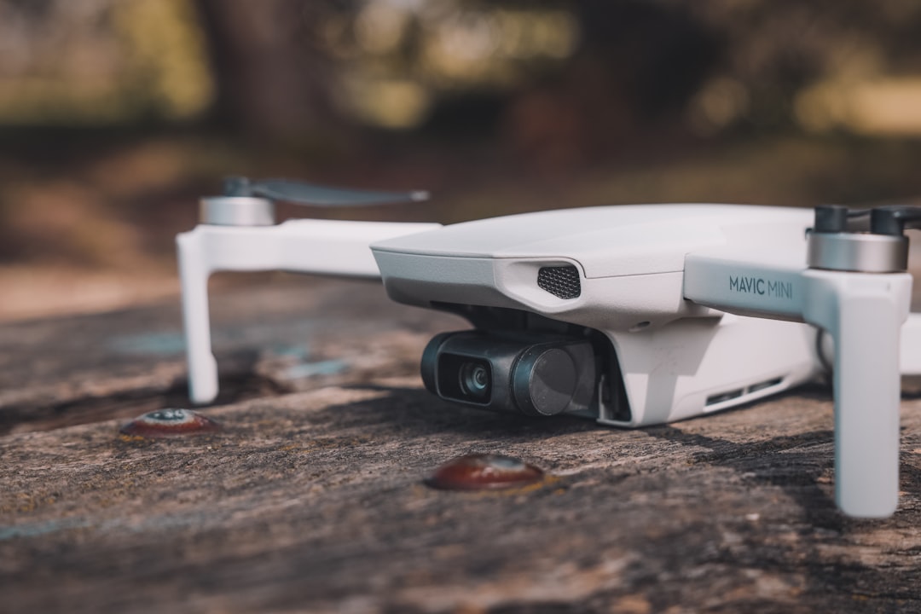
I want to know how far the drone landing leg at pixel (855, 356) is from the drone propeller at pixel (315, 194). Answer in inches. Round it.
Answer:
It comes to 6 in.
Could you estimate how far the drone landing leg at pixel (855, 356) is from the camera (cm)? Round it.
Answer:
Somewhere near 29 cm.
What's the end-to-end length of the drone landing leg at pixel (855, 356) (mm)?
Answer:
Approximately 50 mm.
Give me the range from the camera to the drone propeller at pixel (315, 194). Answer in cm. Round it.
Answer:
It's roughly 41 cm from the lens.
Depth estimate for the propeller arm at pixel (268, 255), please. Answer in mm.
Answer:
The camera is 403 mm from the propeller arm at pixel (268, 255).
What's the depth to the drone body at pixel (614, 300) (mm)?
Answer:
Roughly 333 mm.
